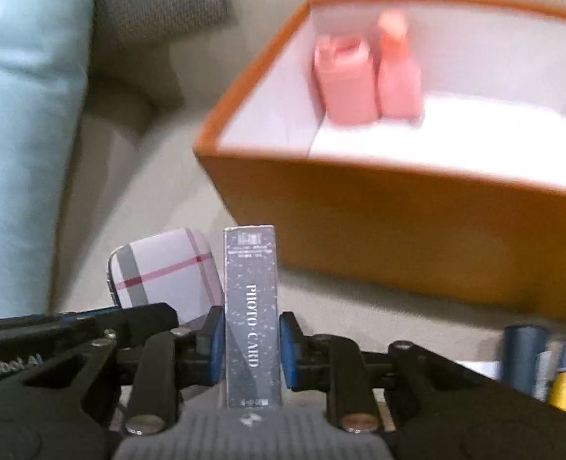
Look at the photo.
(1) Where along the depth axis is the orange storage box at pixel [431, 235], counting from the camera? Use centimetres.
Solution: about 18.5 cm
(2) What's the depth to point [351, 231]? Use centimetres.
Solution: about 21.1 cm
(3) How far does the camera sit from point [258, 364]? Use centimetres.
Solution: about 12.1 cm
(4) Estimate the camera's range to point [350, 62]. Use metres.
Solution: about 0.289 m
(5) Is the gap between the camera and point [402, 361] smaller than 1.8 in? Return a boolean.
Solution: false
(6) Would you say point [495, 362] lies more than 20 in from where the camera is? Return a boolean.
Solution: false
